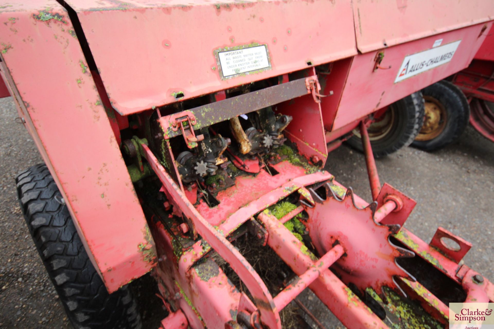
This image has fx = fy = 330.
The breadth of the metal bracket at x=399, y=207 is about 0.4 ft.
As far as I can tell, the rusty metal rod at x=370, y=162 is 4.8 ft from the camera.
The camera sees the red painted metal panel at x=382, y=82 at a depth of 4.2 ft.
